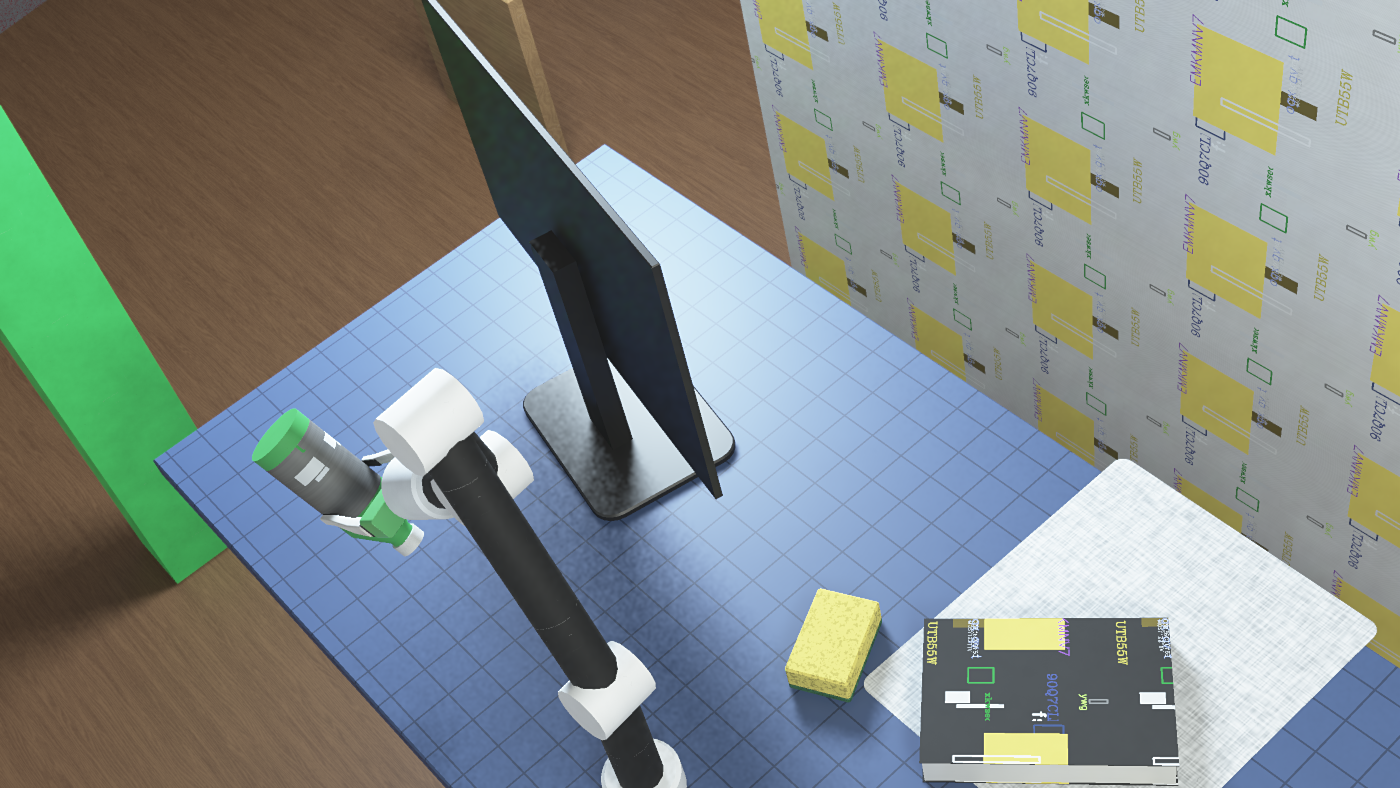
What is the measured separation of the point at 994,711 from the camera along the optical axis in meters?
1.555

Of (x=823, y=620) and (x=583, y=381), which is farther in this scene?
(x=583, y=381)

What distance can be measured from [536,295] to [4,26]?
2726mm

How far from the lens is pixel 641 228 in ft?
6.912

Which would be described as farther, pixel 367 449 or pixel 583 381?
pixel 367 449

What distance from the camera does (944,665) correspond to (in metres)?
1.595

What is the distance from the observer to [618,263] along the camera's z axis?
1.516 meters

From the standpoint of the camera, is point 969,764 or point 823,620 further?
point 823,620

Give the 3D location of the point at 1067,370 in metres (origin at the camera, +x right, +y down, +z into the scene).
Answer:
(0.462, -0.030, 2.200)

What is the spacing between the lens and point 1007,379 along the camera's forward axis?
2332 millimetres

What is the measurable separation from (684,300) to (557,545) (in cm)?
35.8

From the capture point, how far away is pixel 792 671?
1624 mm

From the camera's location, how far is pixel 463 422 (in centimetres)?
131.4

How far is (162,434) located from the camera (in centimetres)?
278.7

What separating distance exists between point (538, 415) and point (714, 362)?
203mm

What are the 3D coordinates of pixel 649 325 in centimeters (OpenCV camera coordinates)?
(-4.4, -6.0, 152.7)

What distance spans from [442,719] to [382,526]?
0.893ft
